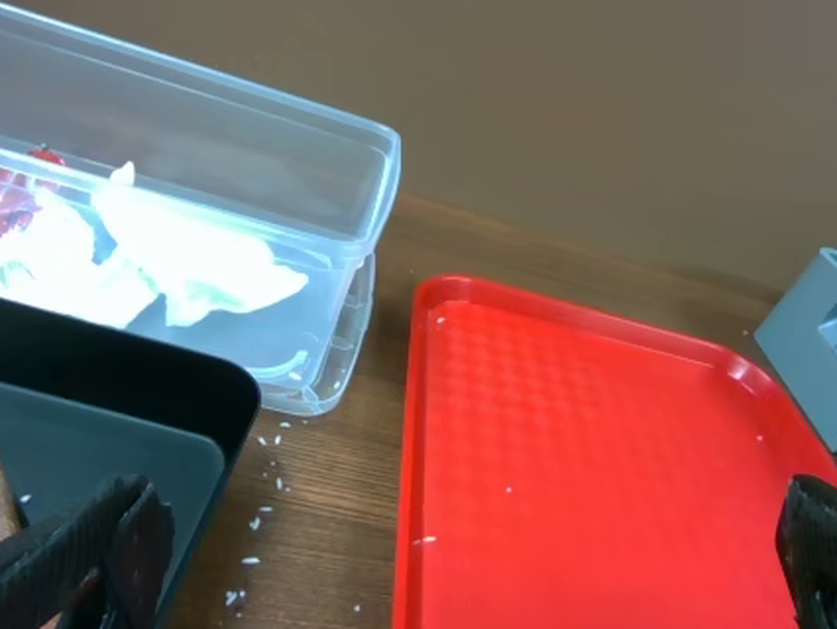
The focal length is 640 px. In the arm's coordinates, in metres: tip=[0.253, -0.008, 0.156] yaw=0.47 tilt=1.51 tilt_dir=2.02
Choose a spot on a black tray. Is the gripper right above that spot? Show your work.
Black tray: pixel (109, 405)
Going straight down, the gripper lands: below the picture
Offset right in the picture: about -0.119 m
Offset up in the picture: about 0.157 m
Picture right, in the arm's axes = (cos(yaw), sin(yaw)) = (cos(0.47), sin(0.47)) = (0.892, 0.453)
Picture up, in the arm's axes = (-sin(yaw), cos(yaw)) = (-0.453, 0.892)
Move = offset right * picture right + offset up * picture up = -0.119 * (0.892, 0.453) + 0.157 * (-0.453, 0.892) = (-0.177, 0.086) m
Goal = tip + move = (0.253, -0.008) + (-0.177, 0.086) = (0.076, 0.078) m
Distance to move = sqrt((-0.177)^2 + 0.086^2) = 0.197 m
Lined up (within 0.02 m)? 0.197 >= 0.02, so no
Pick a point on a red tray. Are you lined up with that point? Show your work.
Red tray: pixel (612, 445)
Going straight down, the gripper lands: below the picture
Offset right in the picture: about 0.147 m
Offset up in the picture: about 0.225 m
Picture right, in the arm's axes = (cos(yaw), sin(yaw)) = (cos(0.47), sin(0.47)) = (0.892, 0.453)
Picture up, in the arm's axes = (-sin(yaw), cos(yaw)) = (-0.453, 0.892)
Move = offset right * picture right + offset up * picture up = 0.147 * (0.892, 0.453) + 0.225 * (-0.453, 0.892) = (0.029, 0.267) m
Goal = tip + move = (0.253, -0.008) + (0.029, 0.267) = (0.282, 0.259) m
Distance to move = sqrt(0.029^2 + 0.267^2) = 0.269 m
Lined up (within 0.02 m)? 0.269 >= 0.02, so no
